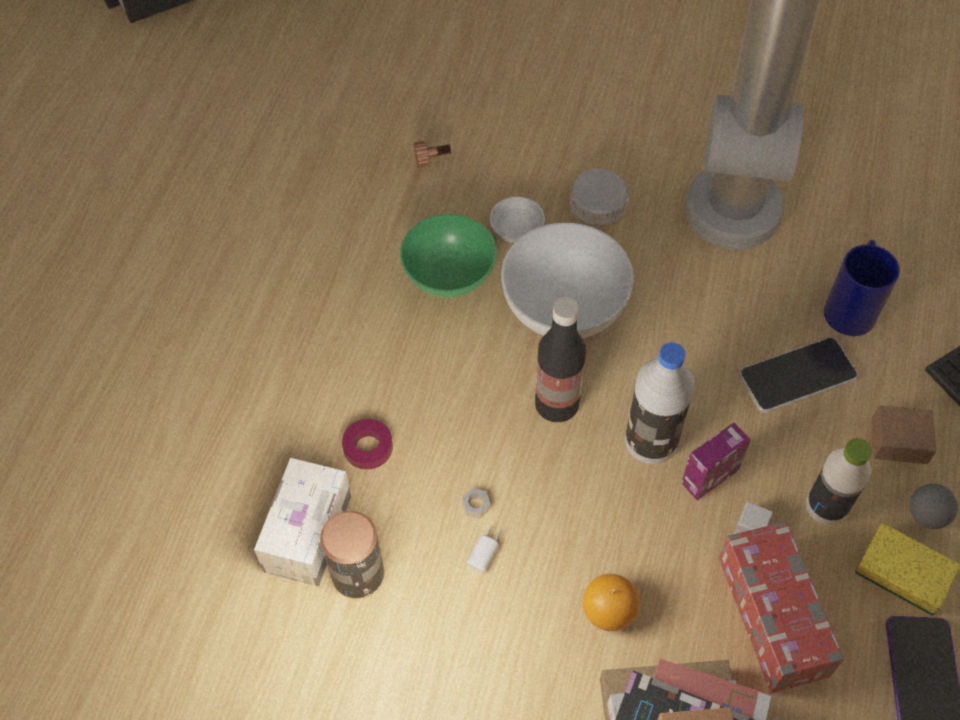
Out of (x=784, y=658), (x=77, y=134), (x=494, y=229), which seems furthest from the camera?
(x=77, y=134)

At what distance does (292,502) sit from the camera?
4.868 feet

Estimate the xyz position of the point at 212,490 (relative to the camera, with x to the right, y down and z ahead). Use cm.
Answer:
(-34.6, 16.9, 157.7)

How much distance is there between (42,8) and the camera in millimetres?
2039

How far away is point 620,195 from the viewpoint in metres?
1.778

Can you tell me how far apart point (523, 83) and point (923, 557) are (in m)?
0.944

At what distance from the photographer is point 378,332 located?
170.0 centimetres

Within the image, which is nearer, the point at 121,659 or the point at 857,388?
the point at 121,659

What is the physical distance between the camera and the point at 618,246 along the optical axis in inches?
66.07

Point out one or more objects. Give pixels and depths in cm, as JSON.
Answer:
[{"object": "ball", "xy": [933, 506], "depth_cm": 149.9}, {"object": "bottle", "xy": [659, 406], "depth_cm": 146.2}]

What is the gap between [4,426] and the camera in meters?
1.628

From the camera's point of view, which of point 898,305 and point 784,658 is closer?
point 784,658

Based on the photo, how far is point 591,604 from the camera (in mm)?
1439

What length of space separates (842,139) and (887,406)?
1.616 feet

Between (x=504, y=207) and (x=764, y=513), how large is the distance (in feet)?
1.941

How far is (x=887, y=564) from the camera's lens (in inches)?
58.50

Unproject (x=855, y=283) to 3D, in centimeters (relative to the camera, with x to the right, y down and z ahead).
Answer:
(49.2, -10.0, 159.9)

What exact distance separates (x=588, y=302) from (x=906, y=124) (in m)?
0.607
